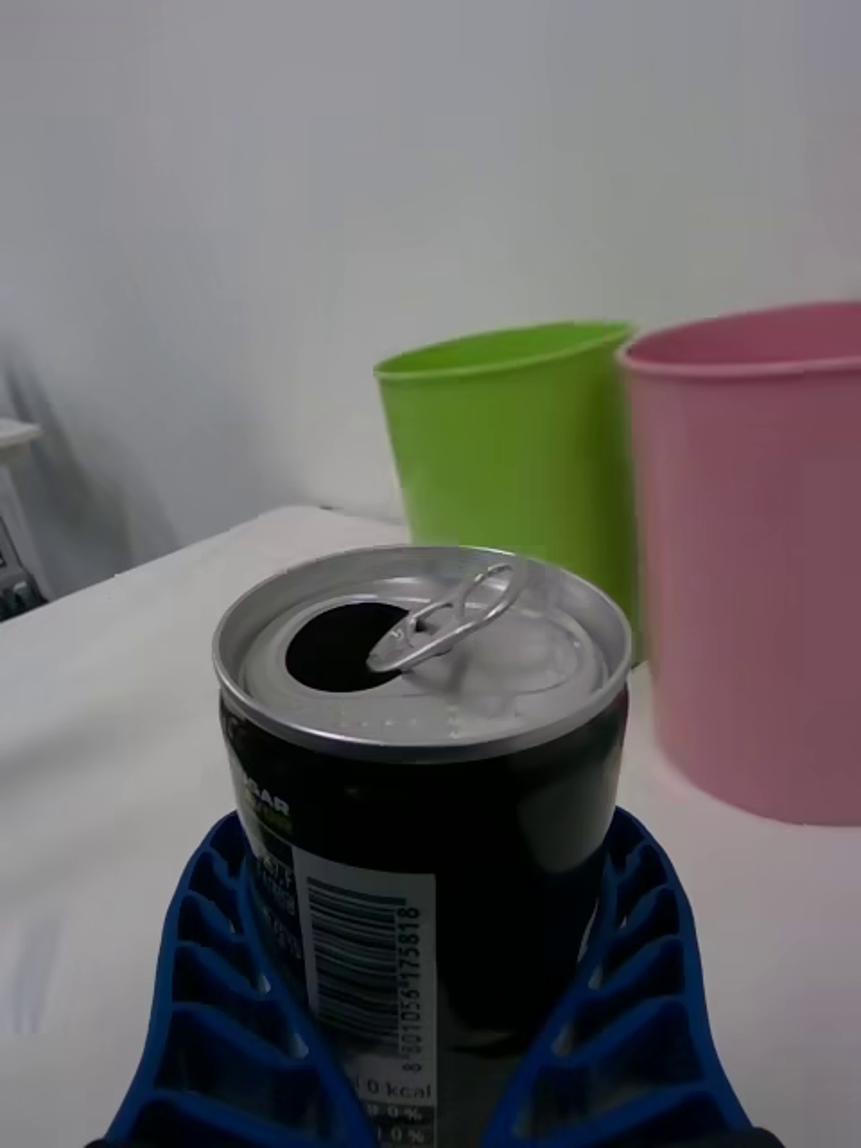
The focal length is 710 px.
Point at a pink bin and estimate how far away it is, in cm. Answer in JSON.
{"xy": [748, 463], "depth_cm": 27.8}
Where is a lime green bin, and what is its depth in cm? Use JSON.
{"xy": [528, 440], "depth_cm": 39.0}
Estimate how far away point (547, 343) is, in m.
0.496
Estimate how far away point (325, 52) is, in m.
0.612
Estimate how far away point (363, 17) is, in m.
0.566
